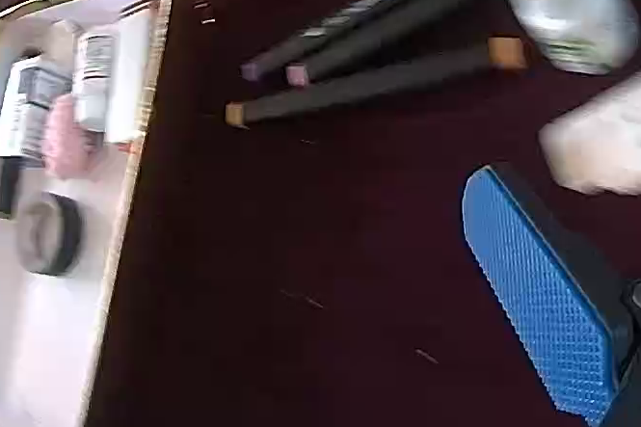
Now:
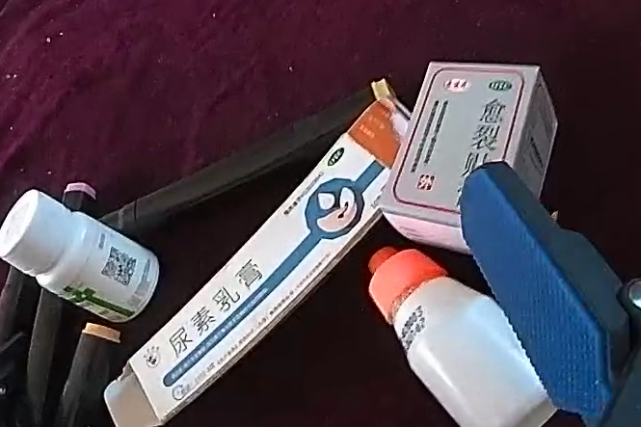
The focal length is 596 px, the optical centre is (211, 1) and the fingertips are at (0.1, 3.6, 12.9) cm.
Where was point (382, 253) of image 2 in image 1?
out of view
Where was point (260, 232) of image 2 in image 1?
out of view
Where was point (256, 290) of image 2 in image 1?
out of view
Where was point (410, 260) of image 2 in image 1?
out of view
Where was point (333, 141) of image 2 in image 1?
out of view
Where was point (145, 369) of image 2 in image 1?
[620, 125]
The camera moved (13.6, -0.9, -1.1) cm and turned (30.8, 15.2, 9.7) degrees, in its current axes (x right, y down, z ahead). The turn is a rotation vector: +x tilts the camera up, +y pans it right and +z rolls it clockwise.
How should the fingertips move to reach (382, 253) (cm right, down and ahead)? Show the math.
Match in image 1: out of view, so can't triangulate
Depth by eye ≈ 15.2 cm
Right of the camera ≈ 4.8 cm
Down from the camera ≈ 7.1 cm
From the fingertips = (right, down, depth) − fingertips = (4.8, 7.1, 15.2) − (0.1, 3.6, 12.9) = (4.7, 3.5, 2.3) cm
Between the fingers? no
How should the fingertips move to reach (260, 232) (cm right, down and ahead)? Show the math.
Match in image 1: out of view, so can't triangulate
Depth by eye ≈ 17.8 cm
Right of the camera ≈ 1.6 cm
Down from the camera ≈ 7.3 cm
From the fingertips = (right, down, depth) − fingertips = (1.6, 7.3, 17.8) − (0.1, 3.6, 12.9) = (1.5, 3.7, 4.9) cm
Between the fingers? no
